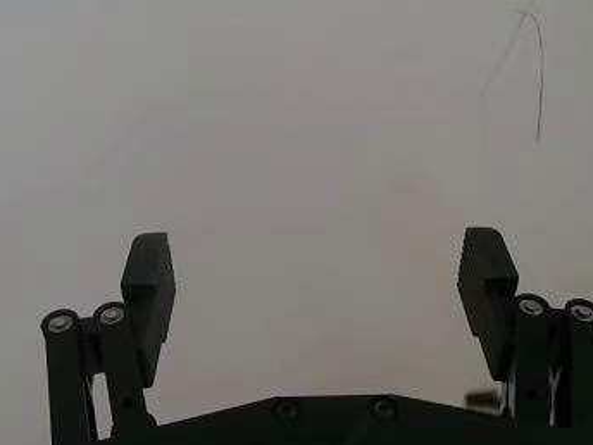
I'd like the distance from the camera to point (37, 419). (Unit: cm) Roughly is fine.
35
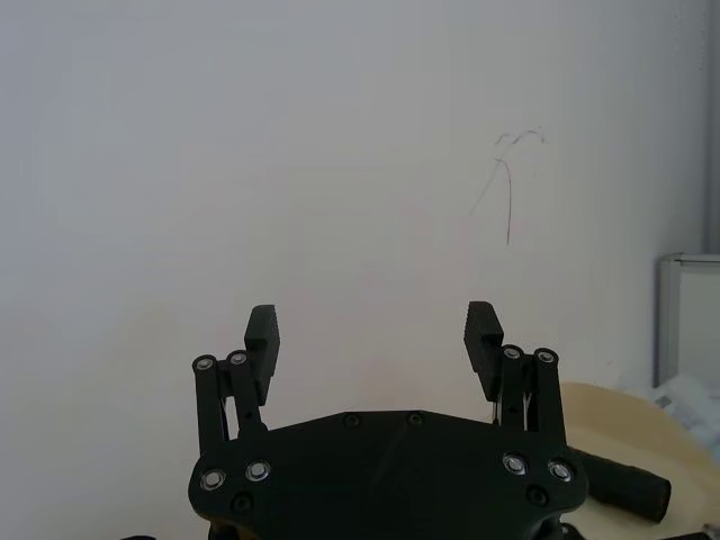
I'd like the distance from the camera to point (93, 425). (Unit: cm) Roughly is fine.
30
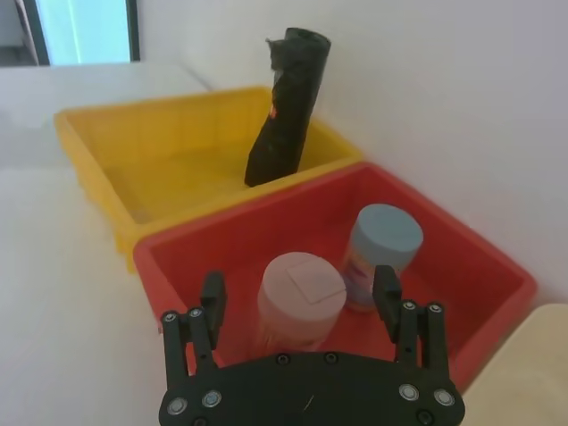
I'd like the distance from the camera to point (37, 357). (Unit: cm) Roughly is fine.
23
